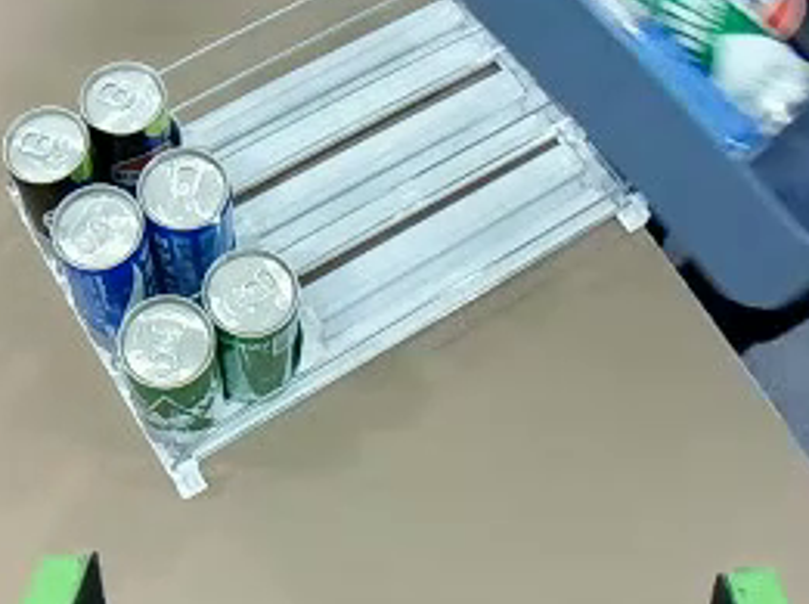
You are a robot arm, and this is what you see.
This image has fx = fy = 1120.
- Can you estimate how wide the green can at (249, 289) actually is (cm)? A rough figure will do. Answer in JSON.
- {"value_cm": 4}
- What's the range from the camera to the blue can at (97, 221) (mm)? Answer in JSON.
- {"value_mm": 595}
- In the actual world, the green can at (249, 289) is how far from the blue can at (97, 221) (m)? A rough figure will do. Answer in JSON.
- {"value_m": 0.09}
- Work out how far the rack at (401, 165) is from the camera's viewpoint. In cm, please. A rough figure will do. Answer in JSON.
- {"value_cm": 78}
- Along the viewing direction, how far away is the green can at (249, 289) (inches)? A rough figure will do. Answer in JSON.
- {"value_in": 23}
